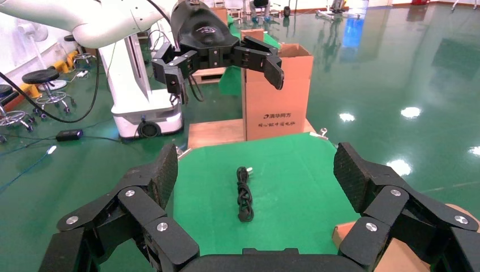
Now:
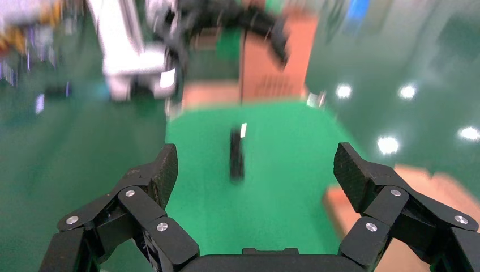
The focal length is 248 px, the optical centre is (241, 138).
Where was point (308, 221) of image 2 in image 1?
hidden
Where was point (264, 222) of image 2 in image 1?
hidden
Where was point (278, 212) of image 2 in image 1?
hidden
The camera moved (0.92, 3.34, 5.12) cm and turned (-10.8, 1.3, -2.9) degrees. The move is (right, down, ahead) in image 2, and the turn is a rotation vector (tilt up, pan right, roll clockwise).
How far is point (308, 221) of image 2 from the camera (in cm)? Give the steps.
Match in image 1: hidden, so can't triangulate
Depth by eye ≈ 54.2 cm
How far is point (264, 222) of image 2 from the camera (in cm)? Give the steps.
Match in image 1: hidden, so can't triangulate
Depth by eye ≈ 53.8 cm
